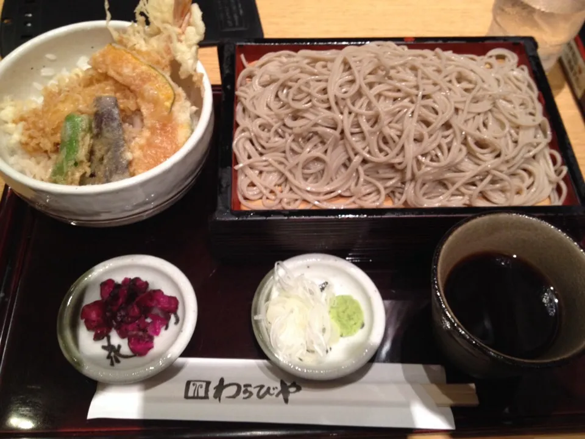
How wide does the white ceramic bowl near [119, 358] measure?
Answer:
About 80 mm.
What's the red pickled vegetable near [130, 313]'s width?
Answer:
About 53 mm.
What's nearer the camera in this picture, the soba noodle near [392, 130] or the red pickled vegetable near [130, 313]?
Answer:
The red pickled vegetable.
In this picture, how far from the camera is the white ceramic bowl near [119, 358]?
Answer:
About 351 mm.
